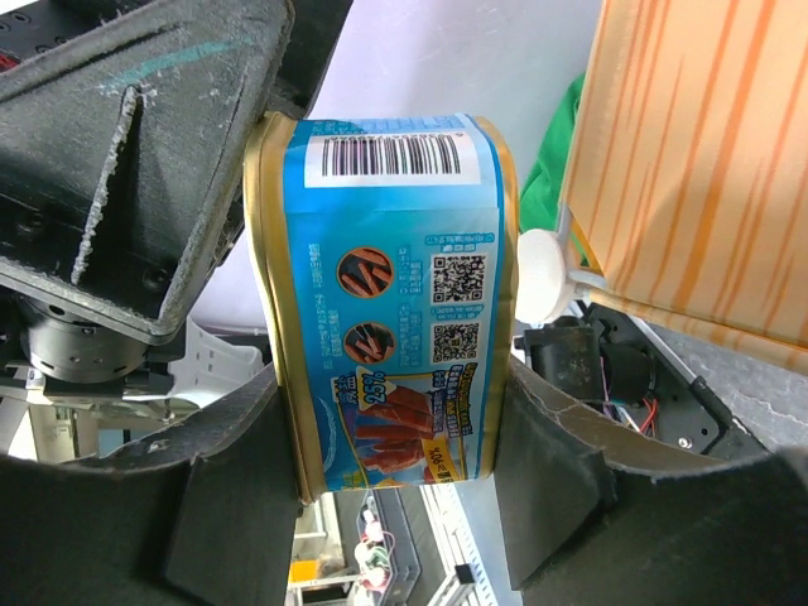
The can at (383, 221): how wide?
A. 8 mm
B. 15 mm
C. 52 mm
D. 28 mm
C

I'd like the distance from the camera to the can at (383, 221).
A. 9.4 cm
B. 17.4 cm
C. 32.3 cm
A

